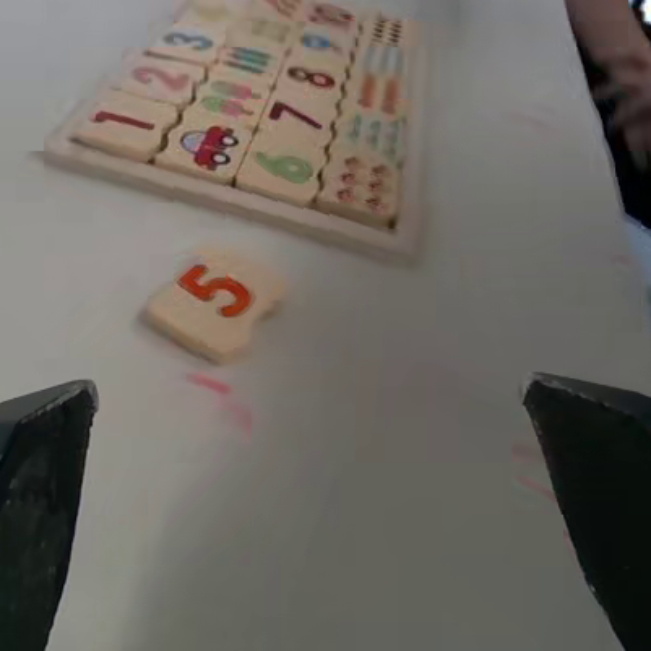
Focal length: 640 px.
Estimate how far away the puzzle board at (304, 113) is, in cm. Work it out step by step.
Actual size ≈ 12.4 cm
Edges: (125, 63), (422, 146)
Size in pixels = √((422 - 125)² + (146 - 63)²) = 308 px
Distance from the camera = focal length × actual size / size in pixels = 640 × 12.4 / 308 = 25.8 cm
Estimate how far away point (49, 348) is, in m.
0.160
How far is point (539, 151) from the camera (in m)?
0.282
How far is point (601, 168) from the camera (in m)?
0.284
